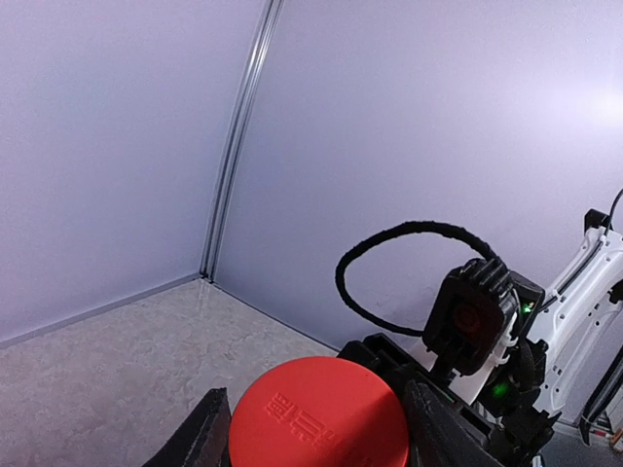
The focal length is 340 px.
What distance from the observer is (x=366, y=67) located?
653 millimetres

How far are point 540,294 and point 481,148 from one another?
0.459 meters

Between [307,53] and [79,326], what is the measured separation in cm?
72.5

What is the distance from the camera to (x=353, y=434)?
0.263 ft

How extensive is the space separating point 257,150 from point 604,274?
0.723 m

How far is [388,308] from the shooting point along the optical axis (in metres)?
0.713

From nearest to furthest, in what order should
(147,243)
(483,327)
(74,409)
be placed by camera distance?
1. (483,327)
2. (74,409)
3. (147,243)

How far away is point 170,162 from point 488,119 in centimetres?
63.3

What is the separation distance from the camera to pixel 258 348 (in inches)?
24.54

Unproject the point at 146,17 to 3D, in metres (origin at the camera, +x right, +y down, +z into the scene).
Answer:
(-0.282, -0.368, 0.456)

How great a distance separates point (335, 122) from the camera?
2.299 ft

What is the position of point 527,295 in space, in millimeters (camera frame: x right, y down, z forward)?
(150, 43, 207)

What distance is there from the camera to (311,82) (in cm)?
70.8

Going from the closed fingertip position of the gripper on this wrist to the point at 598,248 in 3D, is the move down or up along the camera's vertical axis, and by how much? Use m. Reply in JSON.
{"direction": "up", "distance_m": 0.034}

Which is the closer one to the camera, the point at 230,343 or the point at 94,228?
the point at 94,228

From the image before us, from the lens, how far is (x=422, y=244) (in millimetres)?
664

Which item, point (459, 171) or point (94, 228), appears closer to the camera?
point (94, 228)

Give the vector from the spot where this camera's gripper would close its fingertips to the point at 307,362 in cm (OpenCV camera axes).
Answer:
(-0.3, -1.3, 0.2)

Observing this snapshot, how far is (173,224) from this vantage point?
2.383ft

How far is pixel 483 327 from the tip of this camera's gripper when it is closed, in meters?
0.084

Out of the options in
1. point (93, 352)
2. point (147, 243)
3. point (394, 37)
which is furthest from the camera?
point (147, 243)

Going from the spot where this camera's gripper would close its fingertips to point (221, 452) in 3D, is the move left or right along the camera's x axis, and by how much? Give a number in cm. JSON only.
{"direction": "left", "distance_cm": 2.6}

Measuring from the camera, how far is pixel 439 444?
65 millimetres

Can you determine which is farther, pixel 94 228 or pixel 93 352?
pixel 94 228

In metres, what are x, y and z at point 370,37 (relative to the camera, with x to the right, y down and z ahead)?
(0.122, -0.414, 0.638)

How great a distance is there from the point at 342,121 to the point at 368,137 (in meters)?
0.068

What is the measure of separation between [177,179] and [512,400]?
0.697 metres
